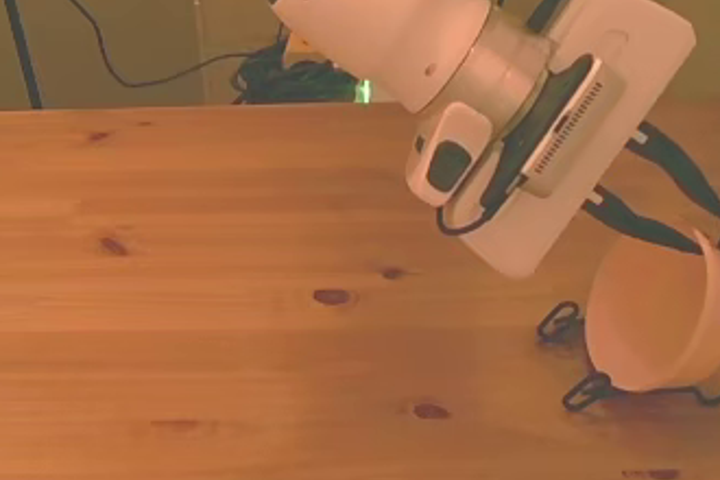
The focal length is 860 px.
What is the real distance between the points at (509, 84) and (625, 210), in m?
0.127
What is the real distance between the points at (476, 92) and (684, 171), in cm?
15.6
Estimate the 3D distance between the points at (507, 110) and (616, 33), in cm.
9.0
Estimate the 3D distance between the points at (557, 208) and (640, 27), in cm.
12.4
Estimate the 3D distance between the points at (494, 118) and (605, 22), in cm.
9.5
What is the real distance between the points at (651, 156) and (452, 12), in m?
0.165
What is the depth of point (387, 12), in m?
0.512
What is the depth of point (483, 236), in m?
0.561
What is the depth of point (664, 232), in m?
0.569
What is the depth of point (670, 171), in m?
0.561
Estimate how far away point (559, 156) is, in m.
0.553
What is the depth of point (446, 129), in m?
0.534
